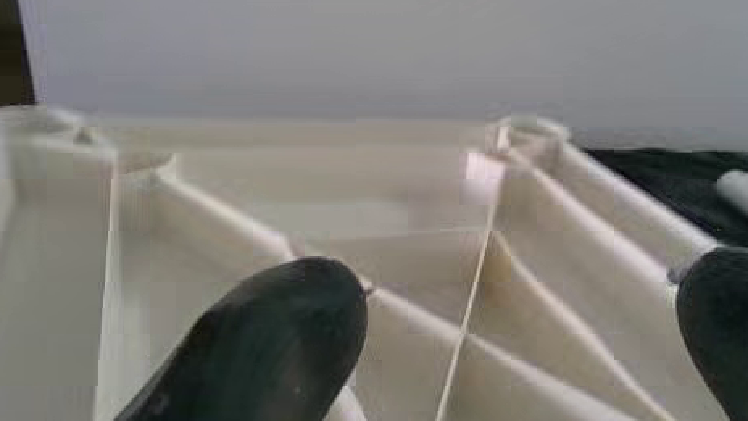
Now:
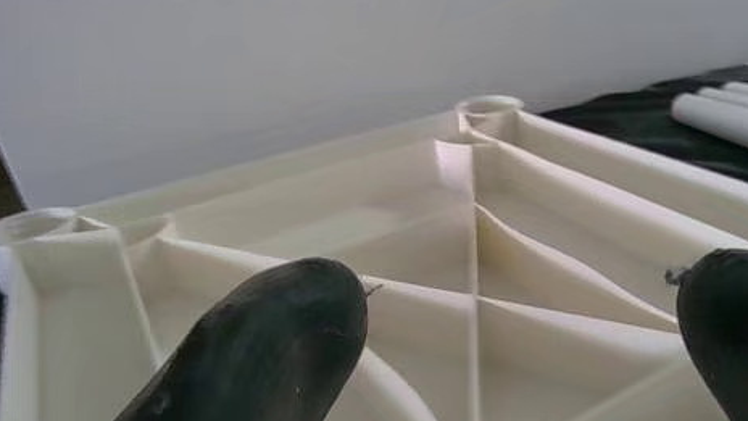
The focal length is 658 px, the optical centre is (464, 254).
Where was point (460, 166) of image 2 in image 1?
[486, 184]
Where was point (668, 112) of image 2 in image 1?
[713, 183]
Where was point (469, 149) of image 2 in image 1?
[502, 168]
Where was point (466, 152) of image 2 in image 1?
[497, 170]
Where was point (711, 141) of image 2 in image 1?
out of view
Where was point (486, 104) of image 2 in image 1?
[531, 125]
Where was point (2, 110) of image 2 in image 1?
out of view
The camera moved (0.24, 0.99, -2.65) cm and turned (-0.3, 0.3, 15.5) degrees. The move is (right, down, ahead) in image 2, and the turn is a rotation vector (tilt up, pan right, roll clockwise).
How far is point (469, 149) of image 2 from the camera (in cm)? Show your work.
Same point in image 1: (502, 168)
Lens distortion: small
With the camera's turn undone = (502, 168) rotated by (0.3, -0.3, -15.5) degrees = (474, 158)
Parallax in y = 158 - 149 = 9 px, too small to triangulate
Estimated depth ≈ 44.5 cm
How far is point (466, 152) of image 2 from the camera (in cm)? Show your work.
Same point in image 1: (497, 170)
Lens distortion: small
With the camera's turn undone = (497, 170) rotated by (0.3, -0.3, -15.5) degrees = (469, 161)
Parallax in y = 161 - 152 = 9 px, too small to triangulate
Estimated depth ≈ 44.4 cm
